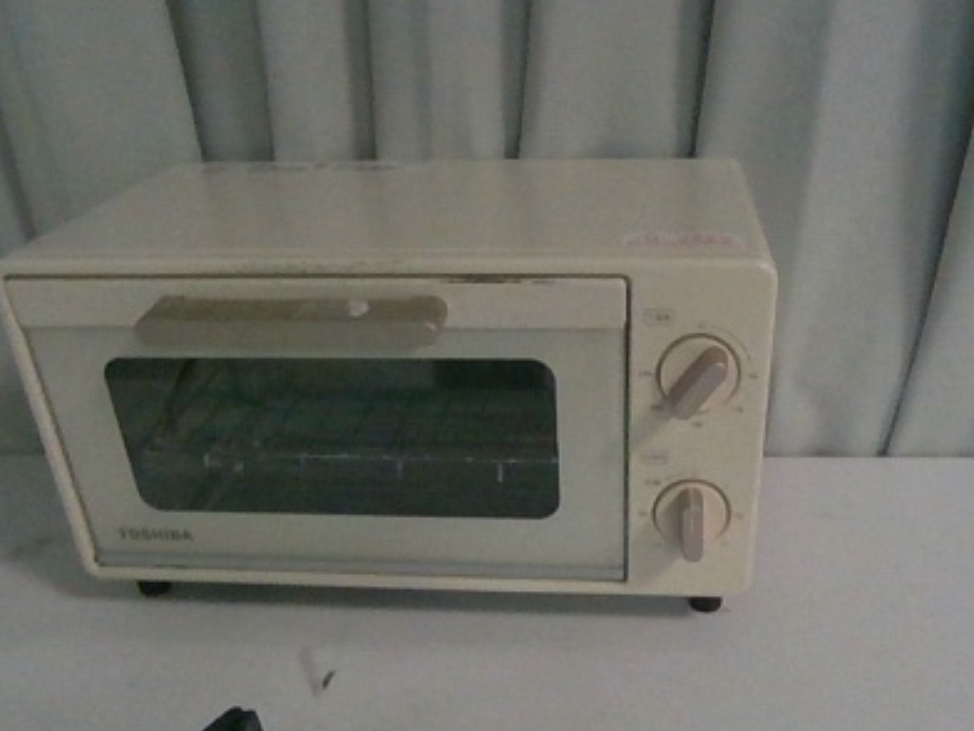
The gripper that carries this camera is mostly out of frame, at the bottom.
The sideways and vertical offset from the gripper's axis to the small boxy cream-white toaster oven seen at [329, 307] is 94 millimetres left and 63 millimetres down.
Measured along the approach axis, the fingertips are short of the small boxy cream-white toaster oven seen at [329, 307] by 301 millimetres.
